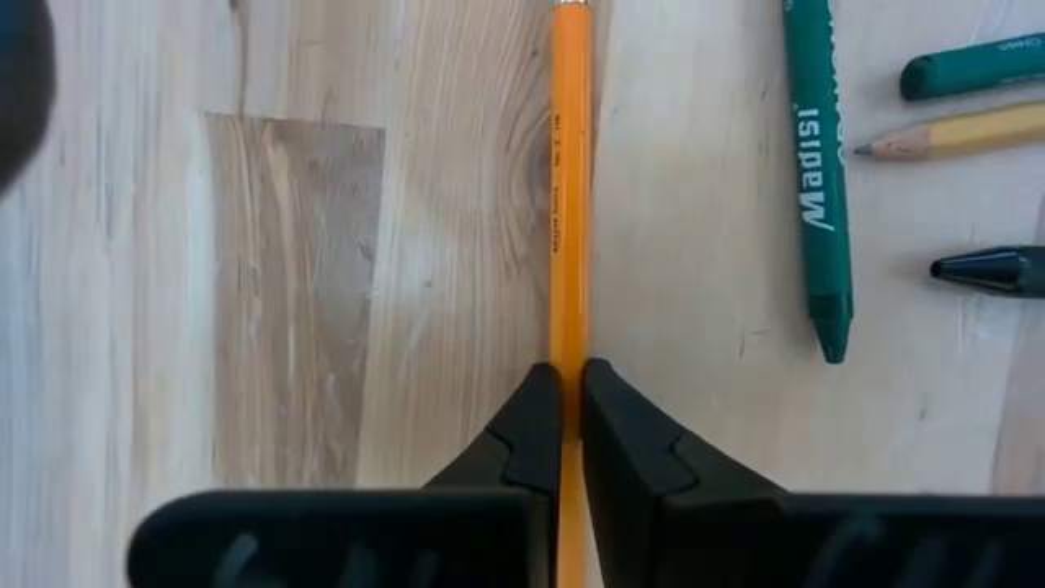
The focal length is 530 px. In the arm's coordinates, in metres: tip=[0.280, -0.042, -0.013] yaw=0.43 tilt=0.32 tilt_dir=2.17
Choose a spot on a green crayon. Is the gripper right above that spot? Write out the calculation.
Green crayon: pixel (818, 128)
Going straight down, the gripper lands at: (575, 391)
Offset right in the picture ≈ 0.046 m
Offset up in the picture ≈ 0.052 m
Picture right, in the arm's axes = (cos(yaw), sin(yaw)) = (cos(0.43), sin(0.43)) = (0.909, 0.417)
Picture up, in the arm's axes = (-sin(yaw), cos(yaw)) = (-0.417, 0.909)
Move = offset right × picture right + offset up × picture up = 0.046 × (0.909, 0.417) + 0.052 × (-0.417, 0.909) = (0.020, 0.066) m
New position = tip + move = (0.280, -0.042) + (0.020, 0.066) = (0.300, 0.024) m
Distance to move = √(0.020² + 0.066²) = 0.069 m
Lined up (within 0.02 m)? 0.069 ≥ 0.02, so no
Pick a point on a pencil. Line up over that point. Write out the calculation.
Pencil: pixel (1006, 128)
Going straight down, the gripper lands at: (575, 391)
Offset right in the picture ≈ 0.080 m
Offset up in the picture ≈ 0.051 m
Picture right, in the arm's axes = (cos(yaw), sin(yaw)) = (cos(0.43), sin(0.43)) = (0.909, 0.417)
Picture up, in the arm's axes = (-sin(yaw), cos(yaw)) = (-0.417, 0.909)
Move = offset right × picture right + offset up × picture up = 0.080 × (0.909, 0.417) + 0.051 × (-0.417, 0.909) = (0.051, 0.080) m
New position = tip + move = (0.280, -0.042) + (0.051, 0.080) = (0.331, 0.038) m
Distance to move = √(0.051² + 0.080²) = 0.095 m
Lined up before moving (within 0.02 m)? 0.095 ≥ 0.02, so no
